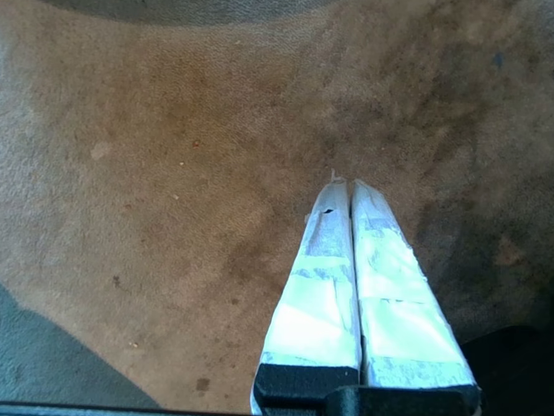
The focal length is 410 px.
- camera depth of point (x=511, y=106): 46 cm.
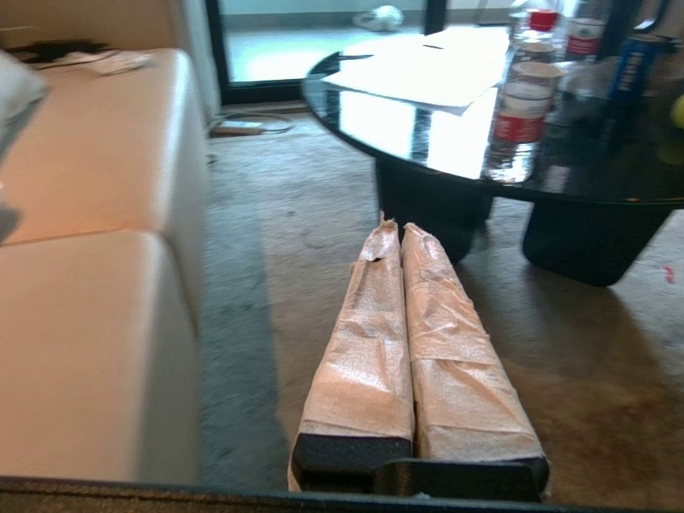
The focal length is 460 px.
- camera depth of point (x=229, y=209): 142 cm.
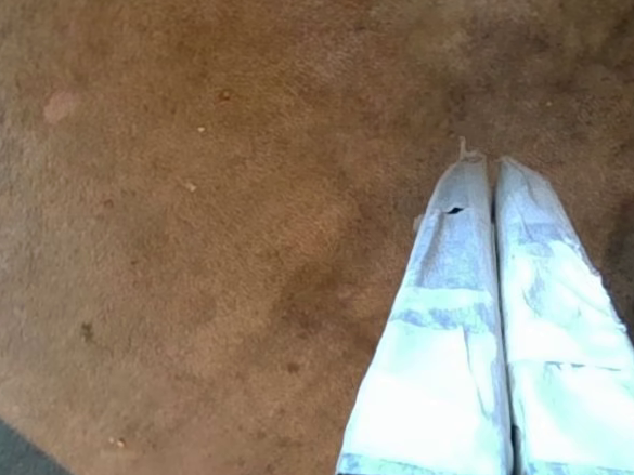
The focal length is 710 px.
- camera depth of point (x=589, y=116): 47 cm.
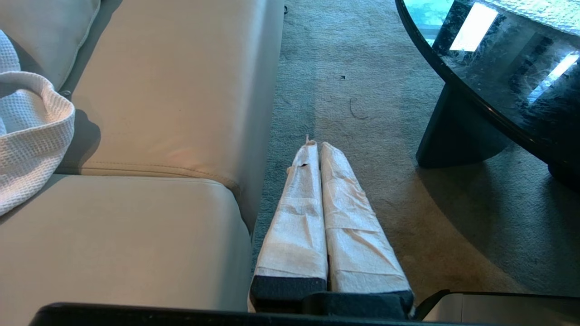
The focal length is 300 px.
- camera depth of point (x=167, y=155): 36 cm.
